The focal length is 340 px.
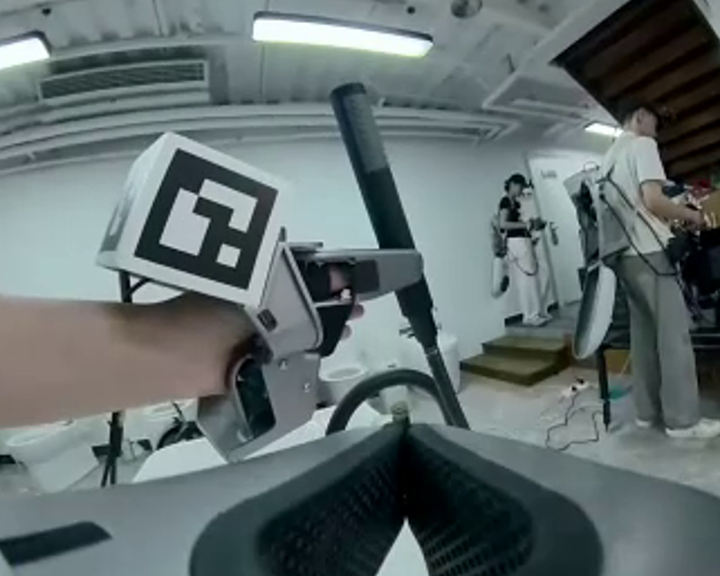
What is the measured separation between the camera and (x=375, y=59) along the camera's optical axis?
140.16 inches

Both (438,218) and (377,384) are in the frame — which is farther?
(438,218)

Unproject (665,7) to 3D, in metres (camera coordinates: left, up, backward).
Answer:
(-3.377, 3.056, -2.096)

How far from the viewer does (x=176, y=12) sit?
237.2 cm

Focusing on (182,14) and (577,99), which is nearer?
(182,14)

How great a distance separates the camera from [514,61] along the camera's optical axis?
3718 mm

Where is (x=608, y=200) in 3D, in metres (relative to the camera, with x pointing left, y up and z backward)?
(-1.563, 0.518, -1.754)

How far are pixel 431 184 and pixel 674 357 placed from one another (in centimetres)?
396.1

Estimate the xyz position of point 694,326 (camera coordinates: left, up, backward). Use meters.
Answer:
(-2.759, -0.420, -2.082)

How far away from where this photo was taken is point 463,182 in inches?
199.05

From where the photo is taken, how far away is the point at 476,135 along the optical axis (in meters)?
4.989

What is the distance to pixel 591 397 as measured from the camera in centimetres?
267.2

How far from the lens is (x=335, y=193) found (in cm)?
442.6

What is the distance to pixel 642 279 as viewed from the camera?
5.526 feet

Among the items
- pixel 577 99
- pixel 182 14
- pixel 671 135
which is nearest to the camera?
pixel 182 14

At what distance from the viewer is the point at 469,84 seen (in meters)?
4.279

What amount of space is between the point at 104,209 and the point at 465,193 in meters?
5.087

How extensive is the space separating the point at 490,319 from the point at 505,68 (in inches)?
148.82

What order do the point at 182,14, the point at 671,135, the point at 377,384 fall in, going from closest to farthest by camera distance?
the point at 377,384 → the point at 182,14 → the point at 671,135

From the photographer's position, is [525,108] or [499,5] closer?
[499,5]

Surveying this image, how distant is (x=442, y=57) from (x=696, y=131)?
401.6 cm

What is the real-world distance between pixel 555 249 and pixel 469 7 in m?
4.679

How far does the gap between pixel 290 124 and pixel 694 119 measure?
18.336 feet
